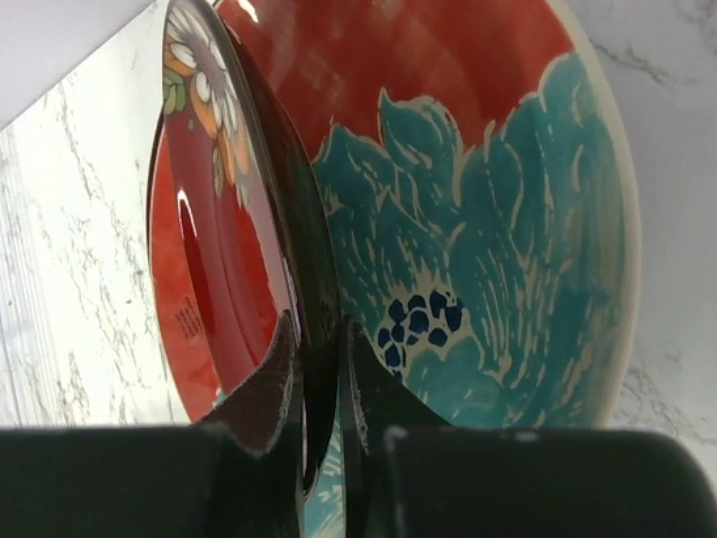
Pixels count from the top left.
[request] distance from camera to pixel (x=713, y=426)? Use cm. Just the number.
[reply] 15.1
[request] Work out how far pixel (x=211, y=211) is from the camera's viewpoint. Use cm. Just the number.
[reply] 21.1
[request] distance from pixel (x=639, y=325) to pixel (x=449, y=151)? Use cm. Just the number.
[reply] 7.9
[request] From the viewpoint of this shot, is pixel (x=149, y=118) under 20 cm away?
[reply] No
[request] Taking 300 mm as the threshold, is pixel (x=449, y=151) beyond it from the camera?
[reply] No
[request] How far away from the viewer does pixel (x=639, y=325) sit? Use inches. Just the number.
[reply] 6.3
